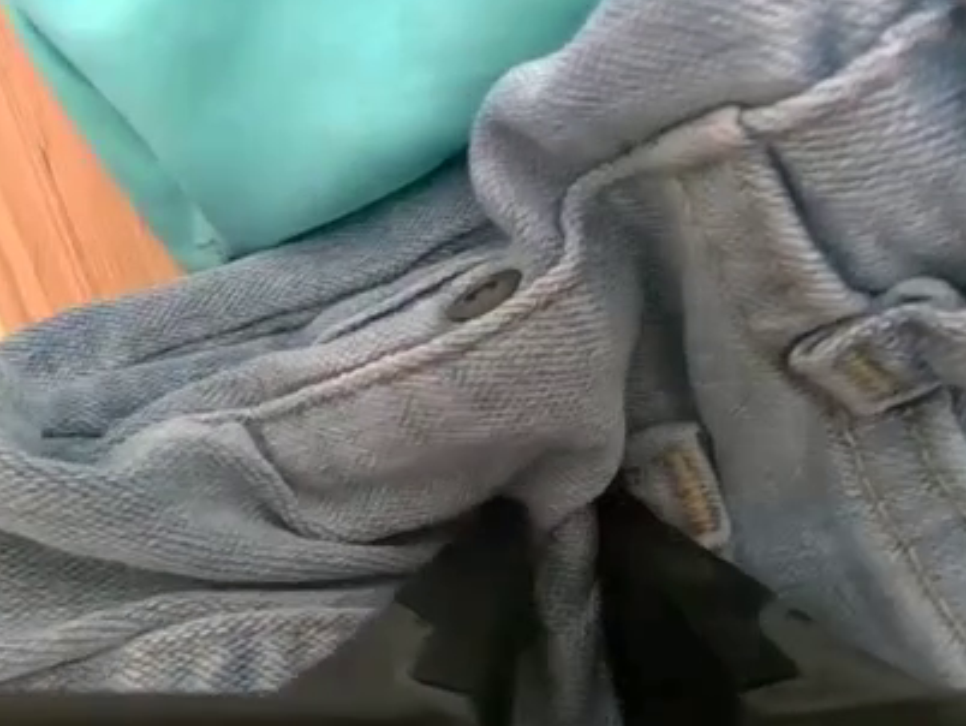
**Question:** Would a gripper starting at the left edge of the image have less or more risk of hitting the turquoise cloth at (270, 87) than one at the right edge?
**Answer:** more

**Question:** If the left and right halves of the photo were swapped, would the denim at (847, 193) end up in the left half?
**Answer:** yes

